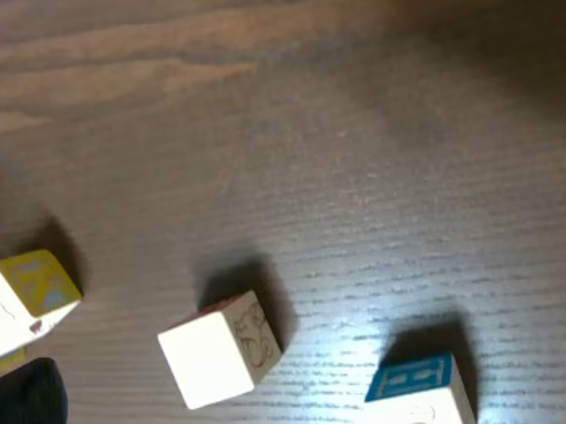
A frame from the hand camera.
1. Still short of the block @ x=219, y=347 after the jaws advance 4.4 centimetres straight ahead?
Yes.
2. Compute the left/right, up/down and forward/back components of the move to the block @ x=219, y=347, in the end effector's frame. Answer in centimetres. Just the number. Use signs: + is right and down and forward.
[-3.4, 5.1, 7.8]
